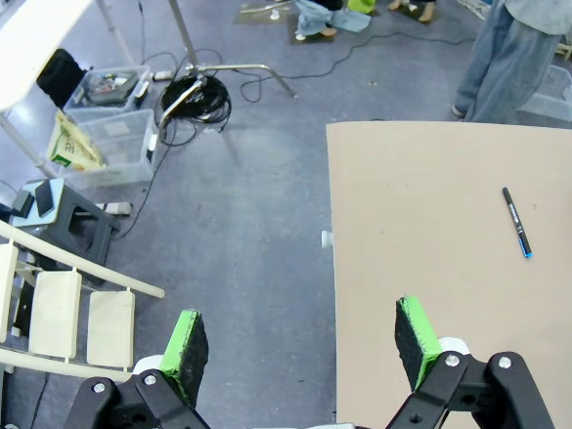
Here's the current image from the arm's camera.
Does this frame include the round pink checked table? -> No
what is distance of the table at (431, 300) to the camera
Use centimetres. No need to be exact. Spell it out. -> Forty-eight centimetres
